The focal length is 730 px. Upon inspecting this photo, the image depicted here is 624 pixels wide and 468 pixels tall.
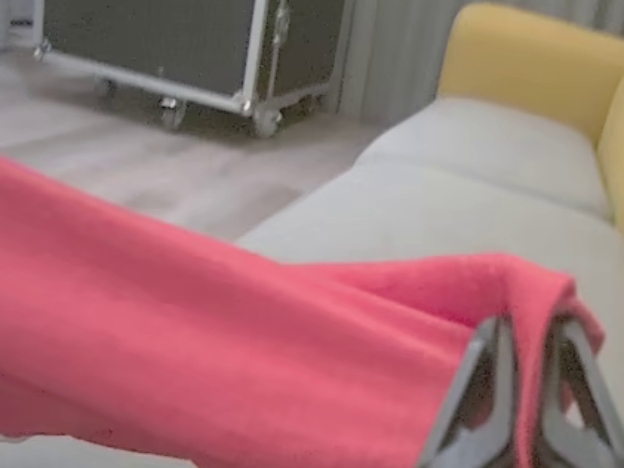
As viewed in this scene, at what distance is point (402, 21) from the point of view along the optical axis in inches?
132.01

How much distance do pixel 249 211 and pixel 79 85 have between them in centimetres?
121.7

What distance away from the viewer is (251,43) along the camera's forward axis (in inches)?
95.97

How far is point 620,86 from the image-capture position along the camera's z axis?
224.4cm

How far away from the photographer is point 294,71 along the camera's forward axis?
9.204 ft

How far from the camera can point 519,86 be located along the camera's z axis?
2442 mm

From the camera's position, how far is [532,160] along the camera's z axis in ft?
5.480

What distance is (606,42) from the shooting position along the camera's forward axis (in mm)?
2355

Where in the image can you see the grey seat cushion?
(460,197)

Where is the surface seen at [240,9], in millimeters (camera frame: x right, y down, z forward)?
(-199, -683, 2417)

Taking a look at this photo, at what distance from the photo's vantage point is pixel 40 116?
251.6 cm

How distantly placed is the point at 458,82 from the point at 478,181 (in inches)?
50.60

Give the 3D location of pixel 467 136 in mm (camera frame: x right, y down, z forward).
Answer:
(374, -240, 1774)
